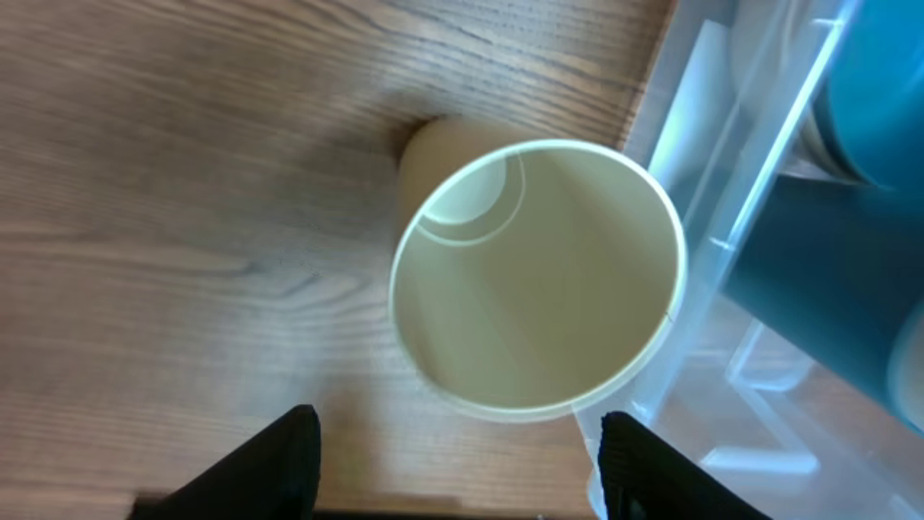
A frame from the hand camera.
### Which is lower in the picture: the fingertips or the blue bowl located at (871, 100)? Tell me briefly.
In the picture, the fingertips appear lower than the blue bowl located at (871, 100).

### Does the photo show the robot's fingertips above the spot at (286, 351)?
No.

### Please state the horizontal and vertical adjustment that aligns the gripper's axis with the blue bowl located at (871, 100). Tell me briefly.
Move 0.24 meters right and 0.04 meters up.

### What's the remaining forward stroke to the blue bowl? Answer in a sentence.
In the pointing direction, the distance still to close between the jaws and the blue bowl is 0.22 meters.

